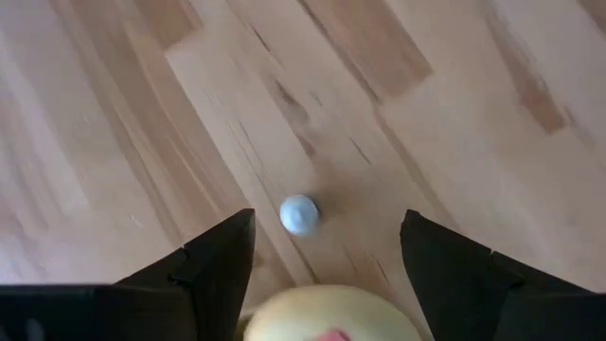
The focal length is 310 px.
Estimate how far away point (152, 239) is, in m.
0.18
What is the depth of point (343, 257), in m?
0.17
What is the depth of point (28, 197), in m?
0.19
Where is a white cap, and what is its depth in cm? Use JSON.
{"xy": [298, 213], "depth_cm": 14.6}
